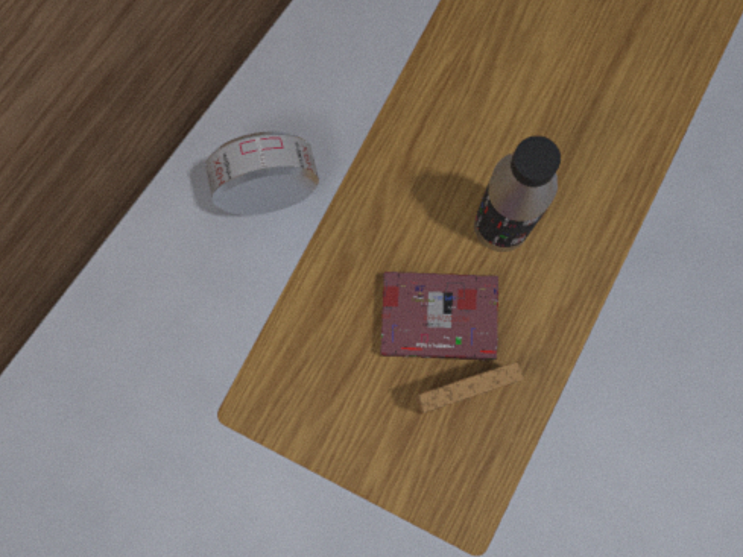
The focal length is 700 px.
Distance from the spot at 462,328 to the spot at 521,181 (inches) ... 5.7
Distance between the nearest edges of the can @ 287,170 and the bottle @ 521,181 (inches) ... 5.1
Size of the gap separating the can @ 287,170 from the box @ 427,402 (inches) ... 7.3
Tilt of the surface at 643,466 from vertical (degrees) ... 90
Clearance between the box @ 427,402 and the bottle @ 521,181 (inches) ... 3.8
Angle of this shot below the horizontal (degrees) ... 77
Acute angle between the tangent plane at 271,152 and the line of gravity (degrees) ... 71
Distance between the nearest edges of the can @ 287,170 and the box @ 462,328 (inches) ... 3.4
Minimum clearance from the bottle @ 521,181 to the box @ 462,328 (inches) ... 1.0
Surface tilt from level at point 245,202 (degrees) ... 90
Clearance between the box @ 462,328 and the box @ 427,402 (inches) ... 0.3
